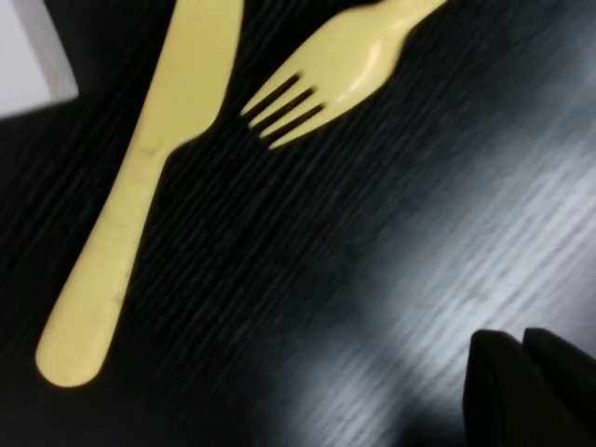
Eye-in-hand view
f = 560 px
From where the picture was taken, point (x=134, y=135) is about 0.183 m away.
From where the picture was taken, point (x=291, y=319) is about 0.211 m away.
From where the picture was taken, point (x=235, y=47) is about 0.177 m away.
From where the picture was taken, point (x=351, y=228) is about 0.202 m away.
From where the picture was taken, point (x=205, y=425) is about 0.222 m away.
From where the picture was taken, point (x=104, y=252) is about 0.192 m away.
